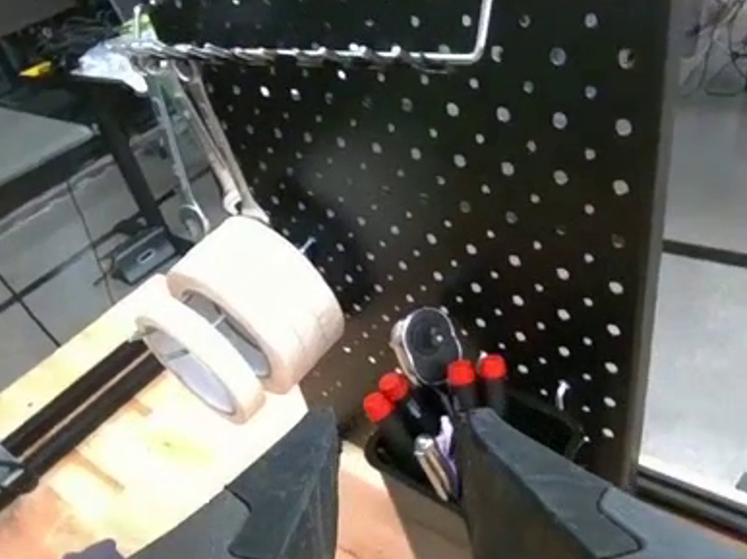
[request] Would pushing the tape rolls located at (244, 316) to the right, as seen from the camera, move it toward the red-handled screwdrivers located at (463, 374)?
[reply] yes
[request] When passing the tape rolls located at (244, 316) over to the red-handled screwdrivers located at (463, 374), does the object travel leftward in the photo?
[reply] no
